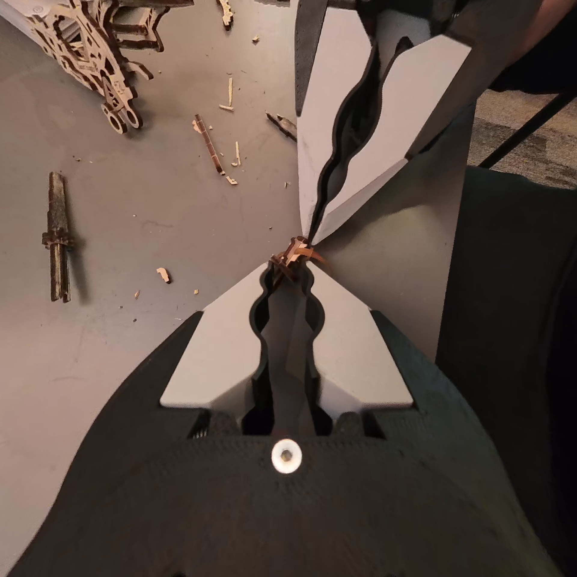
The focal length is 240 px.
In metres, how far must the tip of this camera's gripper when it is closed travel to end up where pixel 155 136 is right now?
0.140

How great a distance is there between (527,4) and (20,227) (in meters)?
0.272

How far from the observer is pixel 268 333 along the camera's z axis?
149mm

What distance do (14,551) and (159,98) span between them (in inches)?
11.15

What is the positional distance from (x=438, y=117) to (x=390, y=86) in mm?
25

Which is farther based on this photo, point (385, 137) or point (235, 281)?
point (235, 281)

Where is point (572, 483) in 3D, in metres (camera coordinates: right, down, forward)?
(0.155, 0.107, 0.132)

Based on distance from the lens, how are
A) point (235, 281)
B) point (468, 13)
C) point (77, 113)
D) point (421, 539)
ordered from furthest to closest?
point (77, 113) → point (235, 281) → point (468, 13) → point (421, 539)

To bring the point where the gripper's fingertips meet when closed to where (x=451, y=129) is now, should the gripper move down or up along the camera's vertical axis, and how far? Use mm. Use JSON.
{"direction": "up", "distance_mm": 112}

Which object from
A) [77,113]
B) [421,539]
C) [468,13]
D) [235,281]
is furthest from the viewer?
[77,113]

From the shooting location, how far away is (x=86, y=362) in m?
0.139

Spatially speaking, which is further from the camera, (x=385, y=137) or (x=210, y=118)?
(x=210, y=118)

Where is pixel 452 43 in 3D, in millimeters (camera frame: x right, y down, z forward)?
(64, -96, 94)

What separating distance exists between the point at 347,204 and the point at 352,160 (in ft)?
0.070

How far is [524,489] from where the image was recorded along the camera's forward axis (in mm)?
135

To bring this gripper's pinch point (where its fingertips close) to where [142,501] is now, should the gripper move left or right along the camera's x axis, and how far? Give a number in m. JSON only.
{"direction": "left", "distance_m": 0.026}

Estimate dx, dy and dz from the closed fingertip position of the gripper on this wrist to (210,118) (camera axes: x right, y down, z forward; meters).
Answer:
(-0.060, -0.114, 0.033)

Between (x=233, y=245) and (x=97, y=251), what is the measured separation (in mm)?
86

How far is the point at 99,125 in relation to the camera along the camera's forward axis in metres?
0.177

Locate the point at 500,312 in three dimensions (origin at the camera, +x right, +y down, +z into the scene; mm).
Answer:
(142, 16, 161)

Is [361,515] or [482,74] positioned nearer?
[361,515]

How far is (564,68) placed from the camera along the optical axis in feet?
0.538

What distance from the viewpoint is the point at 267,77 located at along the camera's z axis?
19.7 cm

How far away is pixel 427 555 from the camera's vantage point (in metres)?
0.038

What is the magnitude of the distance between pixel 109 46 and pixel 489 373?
30.2 centimetres

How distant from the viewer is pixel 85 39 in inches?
5.81

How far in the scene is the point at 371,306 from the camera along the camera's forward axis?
15.6 cm
